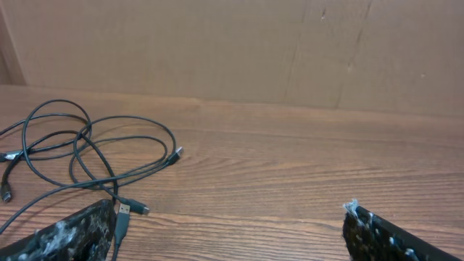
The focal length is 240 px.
fingertip distance (the small plug at <175, 156>) (mm): 301
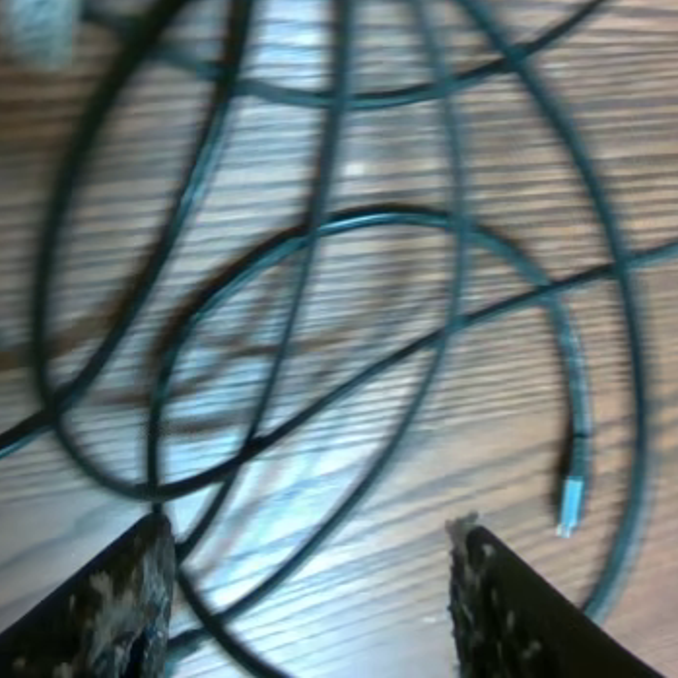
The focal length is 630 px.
fingertip distance (the white tag) (mm): 99
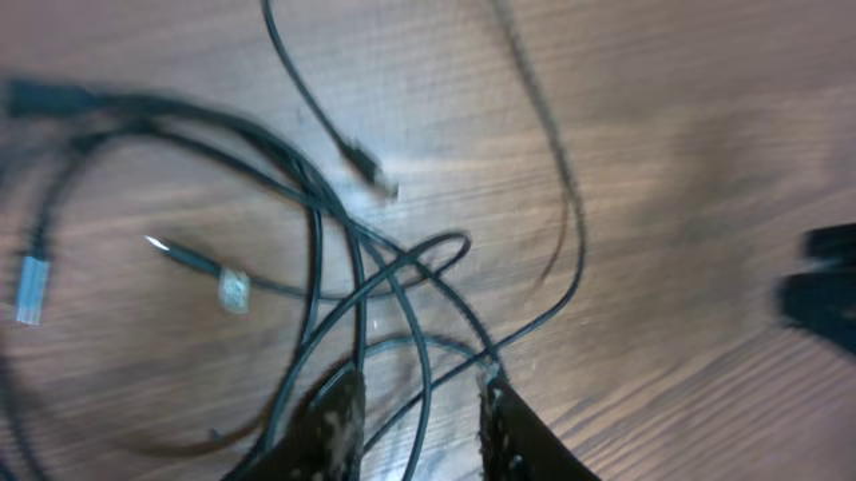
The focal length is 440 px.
fingertip distance (the small plug at <36, 266>) (mm): 185
